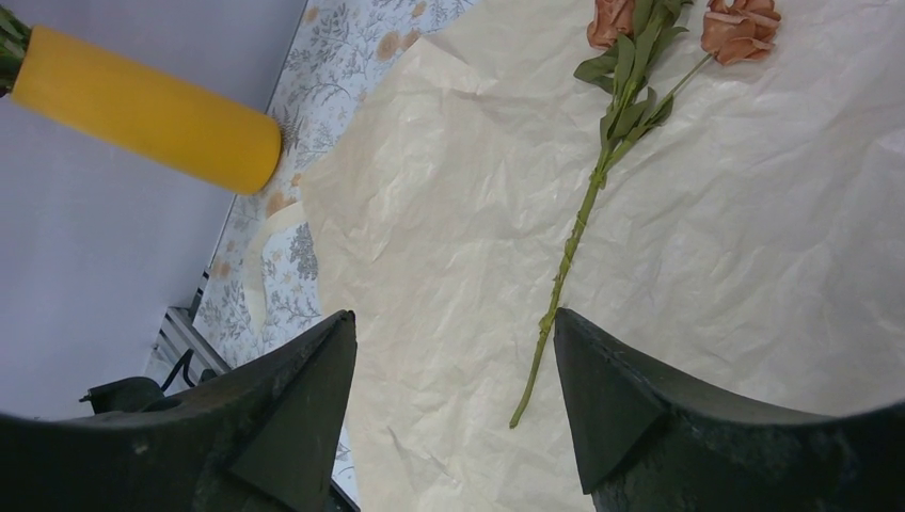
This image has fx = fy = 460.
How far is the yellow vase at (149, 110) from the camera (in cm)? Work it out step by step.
Physical span ≈ 9.9 cm
Opposite edges: (133, 151), (164, 74)
Span in pixels = √((164 - 133)² + (151 - 74)²) = 83 px
Depth = focal length × physical span / span in pixels = 460 × 9.9 / 83 = 54.9 cm
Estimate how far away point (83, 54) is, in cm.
48.7
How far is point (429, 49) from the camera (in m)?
0.452
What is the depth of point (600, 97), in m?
0.360
